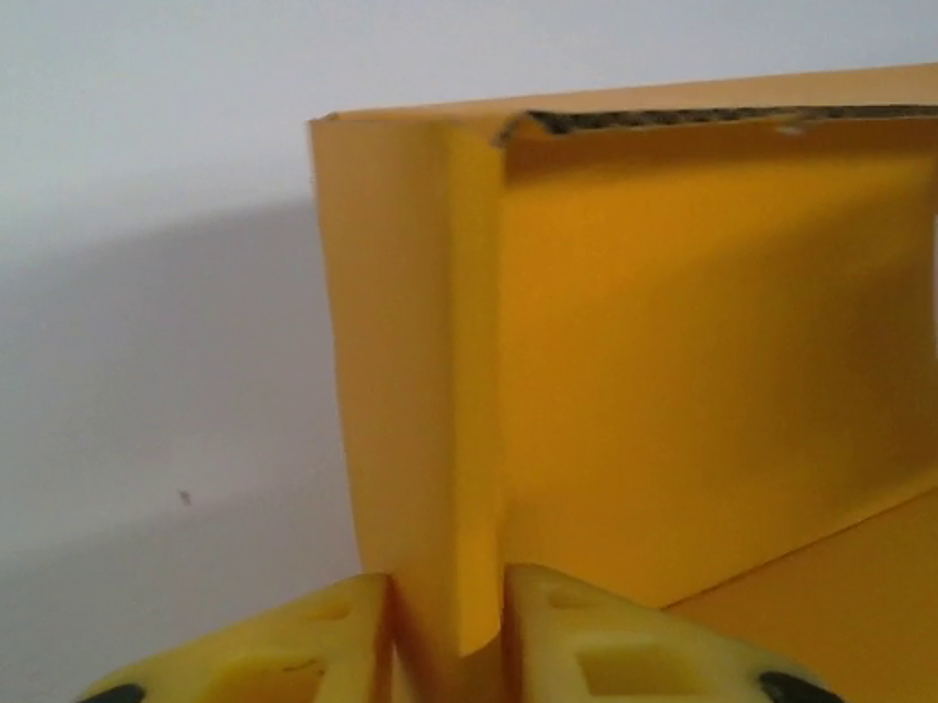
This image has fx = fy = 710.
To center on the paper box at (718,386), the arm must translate right.
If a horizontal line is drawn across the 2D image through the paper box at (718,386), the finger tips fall below it.
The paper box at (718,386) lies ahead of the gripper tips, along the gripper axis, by 7 centimetres.
